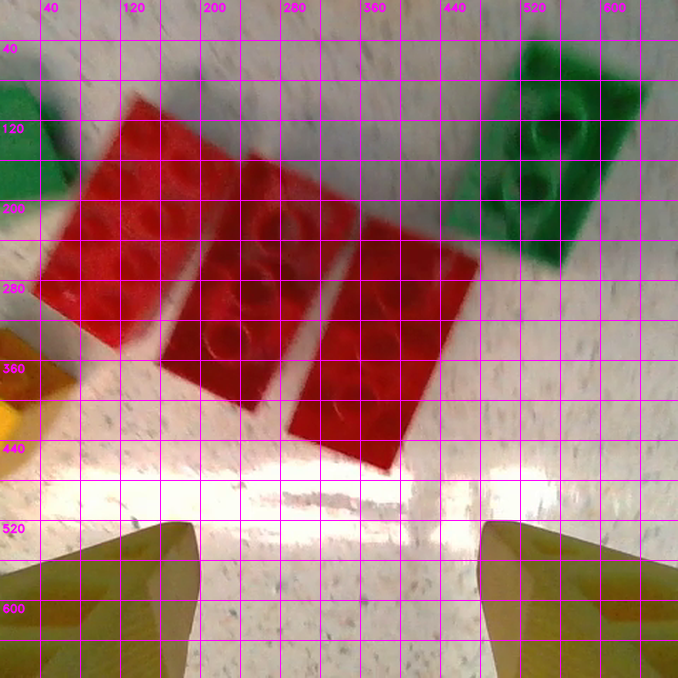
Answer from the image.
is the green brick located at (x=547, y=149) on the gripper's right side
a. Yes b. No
a
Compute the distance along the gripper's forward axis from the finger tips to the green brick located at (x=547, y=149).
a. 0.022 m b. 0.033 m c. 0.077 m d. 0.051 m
c
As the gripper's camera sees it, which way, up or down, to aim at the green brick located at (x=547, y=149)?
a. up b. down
a
